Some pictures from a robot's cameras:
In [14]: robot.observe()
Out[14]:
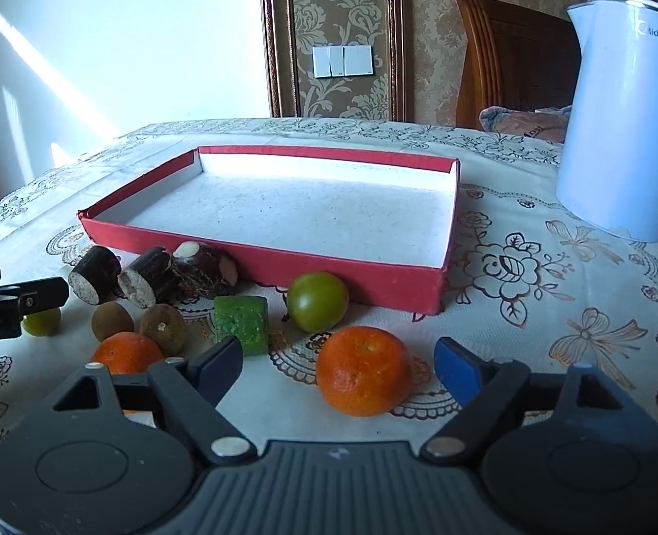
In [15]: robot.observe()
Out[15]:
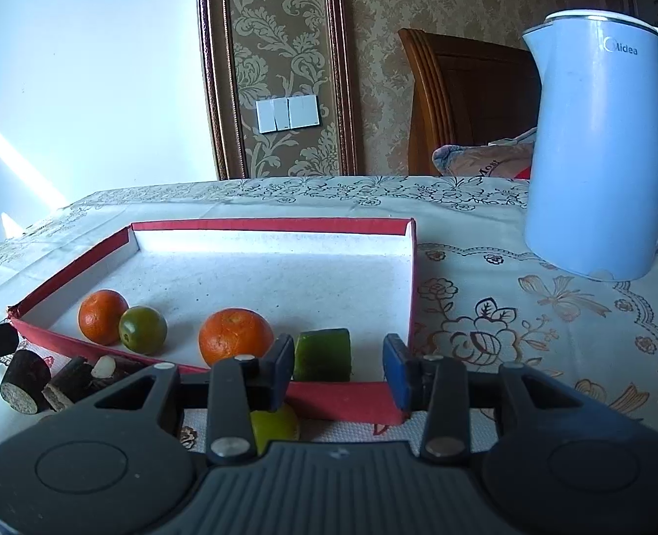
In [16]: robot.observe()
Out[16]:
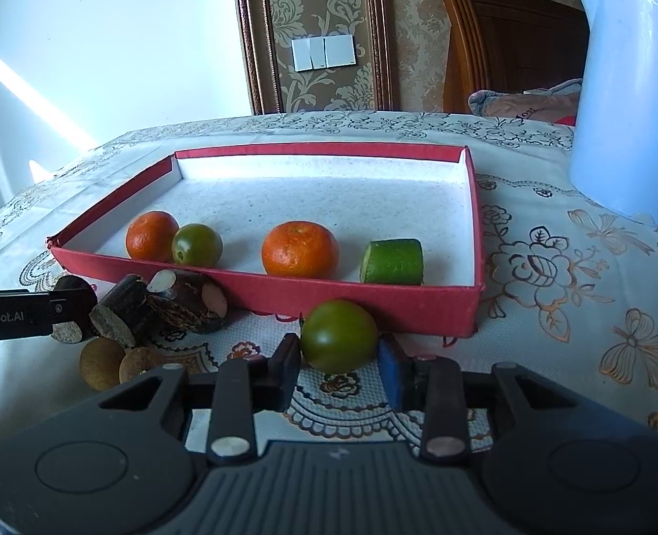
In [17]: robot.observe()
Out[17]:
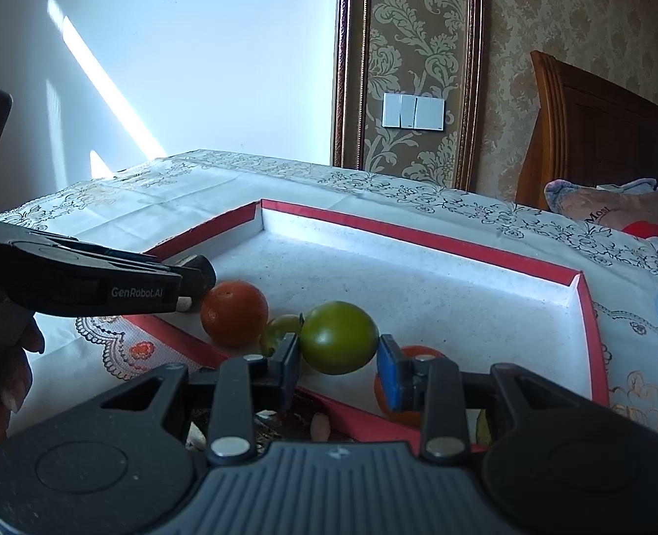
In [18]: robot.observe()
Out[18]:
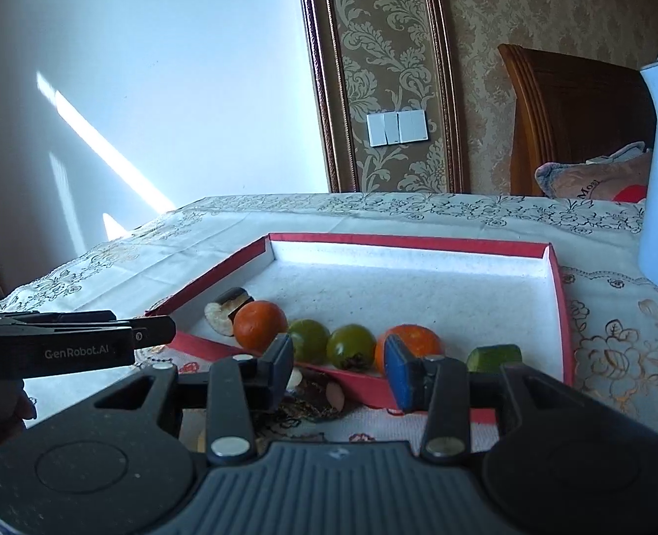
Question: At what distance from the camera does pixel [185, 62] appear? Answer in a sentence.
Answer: The distance from the camera to pixel [185, 62] is 33.2 inches.

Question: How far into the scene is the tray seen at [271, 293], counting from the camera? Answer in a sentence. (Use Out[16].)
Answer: The tray seen at [271, 293] lies at roughly 7.3 inches from the camera.

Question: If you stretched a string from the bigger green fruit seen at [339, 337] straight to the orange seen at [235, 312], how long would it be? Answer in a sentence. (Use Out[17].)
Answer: In the real scene, the bigger green fruit seen at [339, 337] and the orange seen at [235, 312] are separated by 3.9 inches, point to point.

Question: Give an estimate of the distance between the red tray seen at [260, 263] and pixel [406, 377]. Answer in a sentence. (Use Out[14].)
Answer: The direct distance between the red tray seen at [260, 263] and pixel [406, 377] works out to 4.7 inches.

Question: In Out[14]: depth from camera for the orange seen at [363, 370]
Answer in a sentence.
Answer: The image puts the orange seen at [363, 370] at a depth of 5.8 inches.

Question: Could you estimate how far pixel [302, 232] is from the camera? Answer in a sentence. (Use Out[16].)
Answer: The image puts pixel [302, 232] at a depth of 8.1 inches.

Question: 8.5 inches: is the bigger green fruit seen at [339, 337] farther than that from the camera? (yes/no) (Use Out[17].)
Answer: No.

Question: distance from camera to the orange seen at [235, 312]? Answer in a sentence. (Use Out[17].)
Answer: From where the picture was taken, the orange seen at [235, 312] is about 8.4 inches away.

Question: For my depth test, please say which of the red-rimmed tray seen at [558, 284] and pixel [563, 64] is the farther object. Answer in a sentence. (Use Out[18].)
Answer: Ranking the red-rimmed tray seen at [558, 284] and pixel [563, 64] by depth, the farther comes out as pixel [563, 64].

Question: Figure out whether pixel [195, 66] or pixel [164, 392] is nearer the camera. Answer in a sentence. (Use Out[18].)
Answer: In the comparison between pixel [164, 392] and pixel [195, 66], the closer to the camera is pixel [164, 392].

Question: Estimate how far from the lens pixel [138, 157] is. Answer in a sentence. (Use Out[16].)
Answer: Pixel [138, 157] has a depth from the camera of 20.8 inches.

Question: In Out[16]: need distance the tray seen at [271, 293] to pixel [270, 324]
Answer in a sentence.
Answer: The straight-line distance between the tray seen at [271, 293] and pixel [270, 324] is 0.9 inches.

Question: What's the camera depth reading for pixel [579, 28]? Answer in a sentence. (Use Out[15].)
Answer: The camera is separated from pixel [579, 28] by 7.7 inches.

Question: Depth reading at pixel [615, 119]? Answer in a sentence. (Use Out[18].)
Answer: Pixel [615, 119] is at a depth of 41.4 inches.

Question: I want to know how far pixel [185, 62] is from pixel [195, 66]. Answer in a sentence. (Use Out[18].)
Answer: The actual distance between pixel [185, 62] and pixel [195, 66] is close to 1.3 inches.

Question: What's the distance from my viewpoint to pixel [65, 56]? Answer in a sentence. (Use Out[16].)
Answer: The distance from the camera to pixel [65, 56] is 26.2 inches.

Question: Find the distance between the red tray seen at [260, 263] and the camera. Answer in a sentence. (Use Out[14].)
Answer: Along the camera's viewing axis, the red tray seen at [260, 263] is 9.0 inches out.

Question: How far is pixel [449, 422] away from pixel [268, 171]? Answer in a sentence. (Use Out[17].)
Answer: The distance of pixel [449, 422] from pixel [268, 171] is about 23.8 inches.

